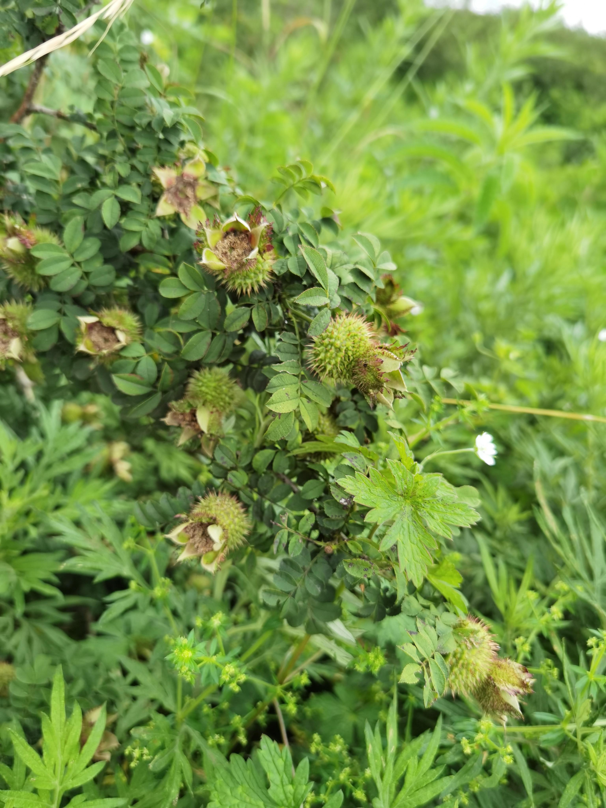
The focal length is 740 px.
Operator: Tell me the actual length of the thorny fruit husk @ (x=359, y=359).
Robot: 0.041 m
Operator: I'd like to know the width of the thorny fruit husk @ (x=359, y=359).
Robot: 0.023 m
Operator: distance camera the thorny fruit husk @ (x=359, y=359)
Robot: 0.296 m
